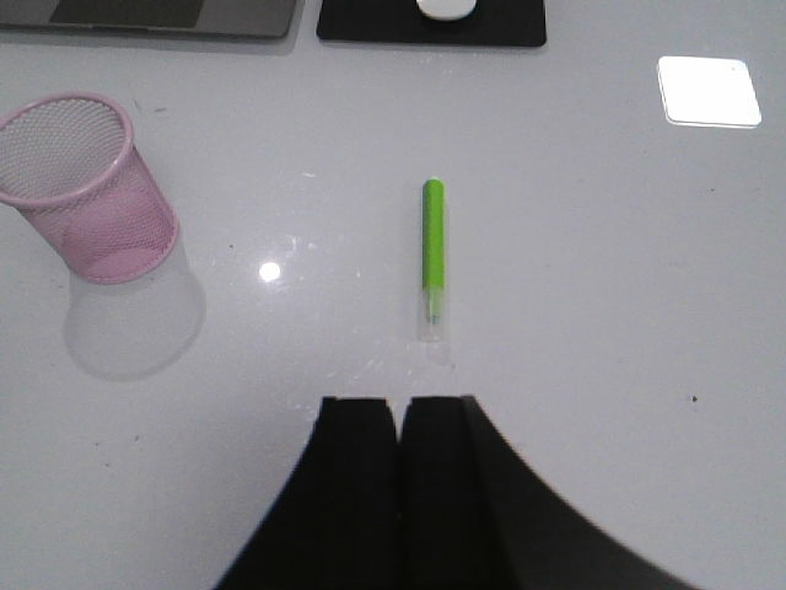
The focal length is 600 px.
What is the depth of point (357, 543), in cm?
7.7
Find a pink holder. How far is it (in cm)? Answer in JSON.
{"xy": [75, 175], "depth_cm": 41.9}
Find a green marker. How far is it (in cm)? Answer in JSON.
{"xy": [432, 189], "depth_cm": 44.6}
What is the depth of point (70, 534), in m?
0.346
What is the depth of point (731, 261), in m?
0.427
